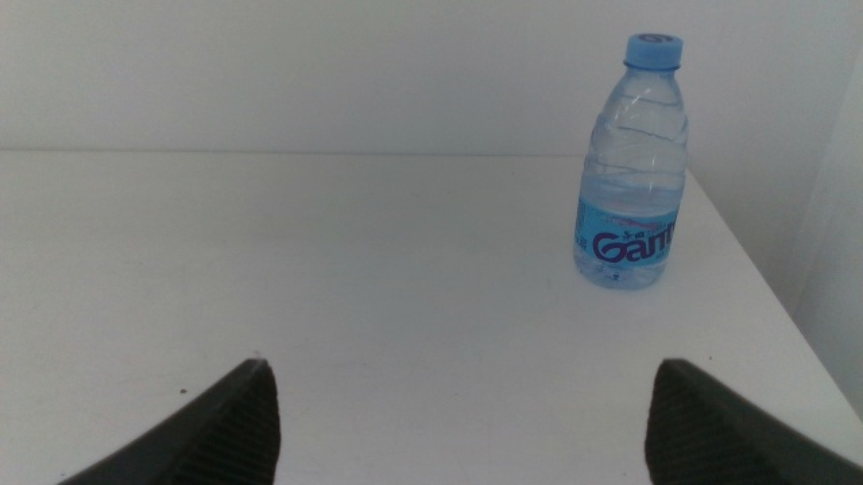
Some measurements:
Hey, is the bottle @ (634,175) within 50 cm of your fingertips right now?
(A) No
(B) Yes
B
